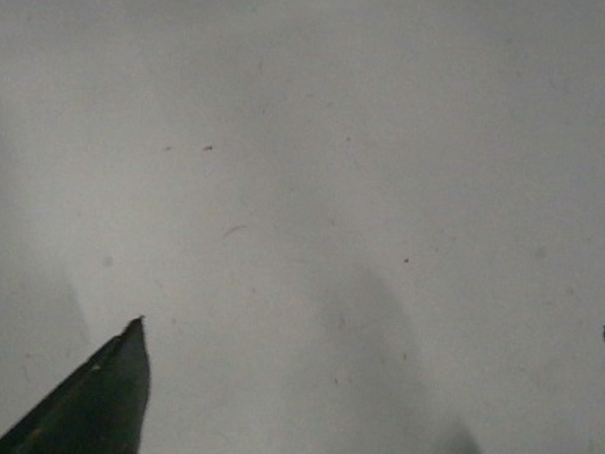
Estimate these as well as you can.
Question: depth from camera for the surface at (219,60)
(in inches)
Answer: 6.8

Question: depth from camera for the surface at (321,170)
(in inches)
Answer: 6.3

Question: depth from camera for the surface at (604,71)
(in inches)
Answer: 7.3

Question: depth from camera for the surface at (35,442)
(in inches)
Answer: 3.0

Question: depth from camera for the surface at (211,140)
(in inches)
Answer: 6.4

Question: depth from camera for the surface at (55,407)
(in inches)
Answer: 3.2

